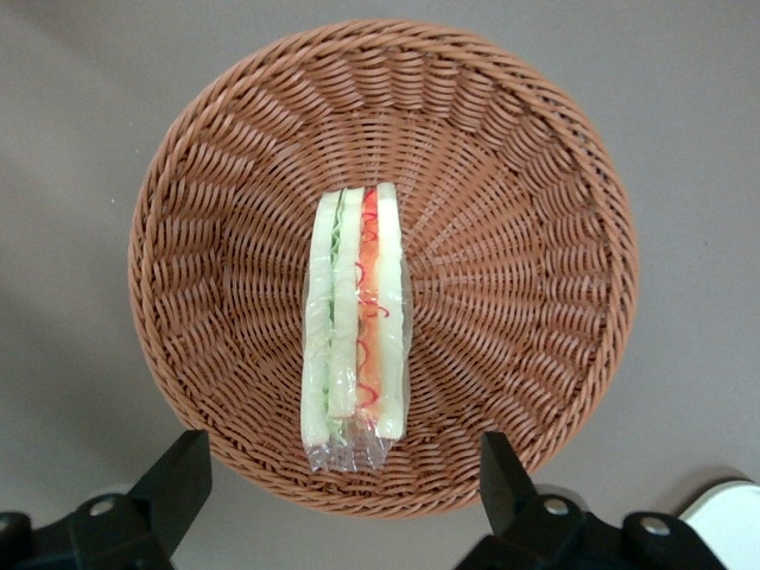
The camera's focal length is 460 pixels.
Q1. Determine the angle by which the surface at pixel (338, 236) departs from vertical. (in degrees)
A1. 44

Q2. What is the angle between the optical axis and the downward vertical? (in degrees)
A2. 11

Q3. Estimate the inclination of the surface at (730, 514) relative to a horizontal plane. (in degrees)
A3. 0

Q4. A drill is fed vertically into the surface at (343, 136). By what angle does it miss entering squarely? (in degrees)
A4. 3

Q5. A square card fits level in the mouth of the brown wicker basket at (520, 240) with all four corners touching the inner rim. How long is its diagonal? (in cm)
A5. 27.2

